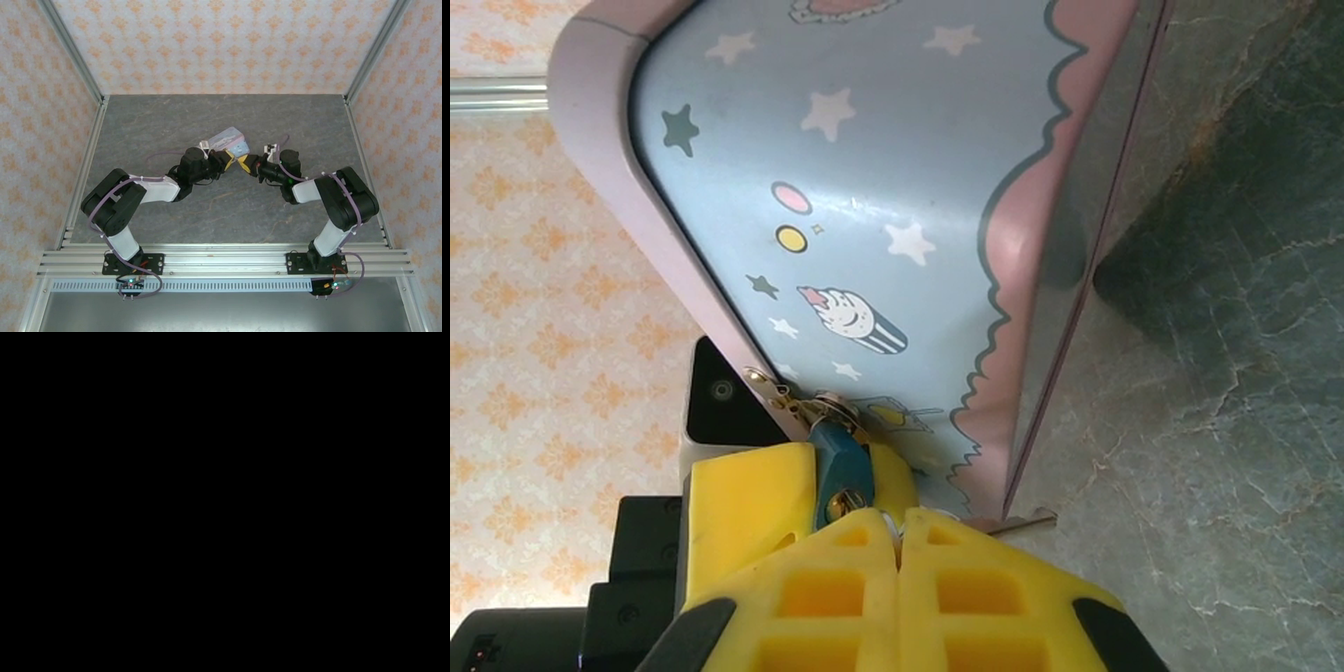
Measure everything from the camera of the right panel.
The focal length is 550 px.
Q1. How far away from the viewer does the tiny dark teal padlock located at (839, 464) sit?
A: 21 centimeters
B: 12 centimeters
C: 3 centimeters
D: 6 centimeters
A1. B

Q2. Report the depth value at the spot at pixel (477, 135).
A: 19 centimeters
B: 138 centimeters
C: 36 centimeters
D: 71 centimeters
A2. D

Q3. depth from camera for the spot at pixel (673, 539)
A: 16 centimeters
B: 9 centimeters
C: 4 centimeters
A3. A

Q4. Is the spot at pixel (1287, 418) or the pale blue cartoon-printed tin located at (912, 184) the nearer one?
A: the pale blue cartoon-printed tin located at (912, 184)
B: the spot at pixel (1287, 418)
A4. A

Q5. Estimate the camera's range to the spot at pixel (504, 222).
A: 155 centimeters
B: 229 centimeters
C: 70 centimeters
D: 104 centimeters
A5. C

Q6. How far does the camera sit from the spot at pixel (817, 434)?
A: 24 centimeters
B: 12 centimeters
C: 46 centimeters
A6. B

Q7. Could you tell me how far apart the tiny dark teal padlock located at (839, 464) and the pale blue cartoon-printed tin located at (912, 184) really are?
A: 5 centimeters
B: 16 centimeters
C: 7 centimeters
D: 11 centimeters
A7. C

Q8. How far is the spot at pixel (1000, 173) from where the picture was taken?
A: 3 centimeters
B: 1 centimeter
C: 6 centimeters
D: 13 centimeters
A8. C

